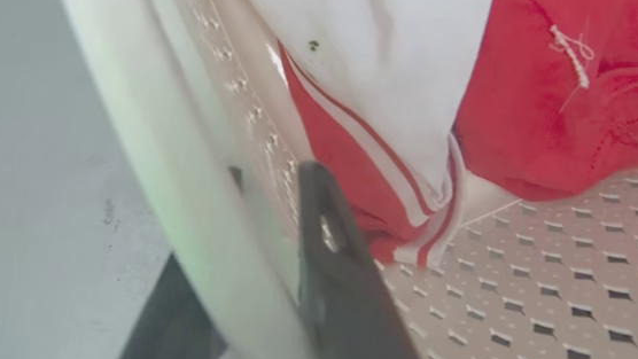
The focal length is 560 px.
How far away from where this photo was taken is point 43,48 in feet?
1.398

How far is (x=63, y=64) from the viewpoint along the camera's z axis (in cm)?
42.5

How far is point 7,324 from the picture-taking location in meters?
0.422

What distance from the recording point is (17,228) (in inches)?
16.42

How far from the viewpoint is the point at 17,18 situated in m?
0.425
